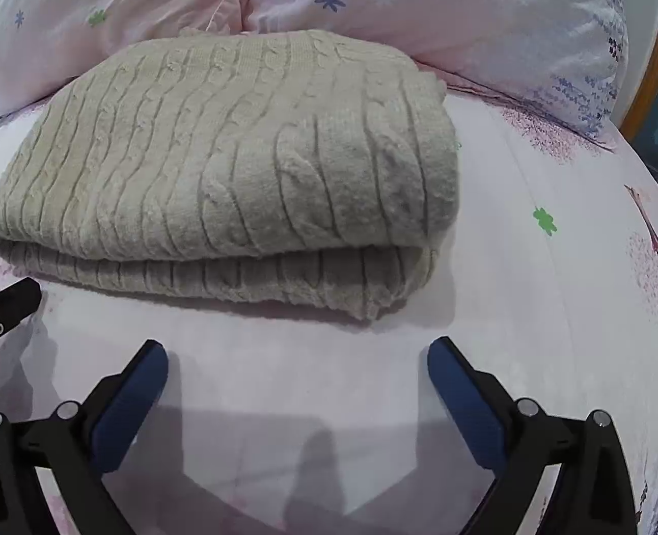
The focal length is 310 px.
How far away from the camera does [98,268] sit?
0.375ft

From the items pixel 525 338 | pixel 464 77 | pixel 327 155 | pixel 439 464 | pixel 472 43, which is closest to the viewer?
pixel 327 155

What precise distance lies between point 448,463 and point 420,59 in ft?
1.033

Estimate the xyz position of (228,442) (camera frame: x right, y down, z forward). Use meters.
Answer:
(-0.036, 0.066, 0.100)

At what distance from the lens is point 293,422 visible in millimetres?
106

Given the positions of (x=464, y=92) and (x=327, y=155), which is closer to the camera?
(x=327, y=155)

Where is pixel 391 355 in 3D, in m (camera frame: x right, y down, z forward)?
(0.026, 0.036, 0.123)

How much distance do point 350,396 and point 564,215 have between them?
209mm

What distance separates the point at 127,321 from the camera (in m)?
0.119

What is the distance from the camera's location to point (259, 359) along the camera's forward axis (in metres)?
0.117

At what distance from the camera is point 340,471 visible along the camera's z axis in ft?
0.321

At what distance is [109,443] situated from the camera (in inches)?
2.28

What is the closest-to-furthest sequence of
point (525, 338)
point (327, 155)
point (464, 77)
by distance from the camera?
1. point (327, 155)
2. point (525, 338)
3. point (464, 77)

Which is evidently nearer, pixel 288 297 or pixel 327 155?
pixel 327 155

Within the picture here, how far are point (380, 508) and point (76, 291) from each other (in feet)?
0.565

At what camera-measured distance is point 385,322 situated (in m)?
0.130

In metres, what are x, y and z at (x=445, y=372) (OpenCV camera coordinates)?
(0.042, 0.037, 0.101)

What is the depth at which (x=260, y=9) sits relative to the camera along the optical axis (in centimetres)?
21.8

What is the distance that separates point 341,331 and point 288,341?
0.071ft

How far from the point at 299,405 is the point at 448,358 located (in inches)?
2.24

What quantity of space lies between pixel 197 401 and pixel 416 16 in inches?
12.44

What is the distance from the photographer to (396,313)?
0.133 m

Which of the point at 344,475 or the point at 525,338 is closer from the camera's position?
the point at 344,475
